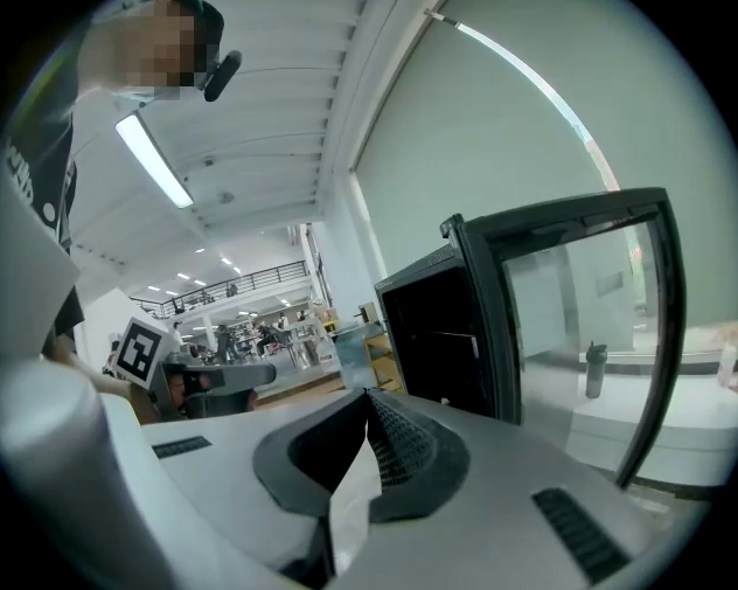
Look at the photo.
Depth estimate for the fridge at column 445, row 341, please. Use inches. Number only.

21.0

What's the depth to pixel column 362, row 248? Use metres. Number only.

1.891

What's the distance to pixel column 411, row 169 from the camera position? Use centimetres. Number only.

115.6

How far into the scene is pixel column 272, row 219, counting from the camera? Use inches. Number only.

102.7

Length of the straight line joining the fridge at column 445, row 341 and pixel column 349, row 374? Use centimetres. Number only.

134.7

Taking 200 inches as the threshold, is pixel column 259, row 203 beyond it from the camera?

no

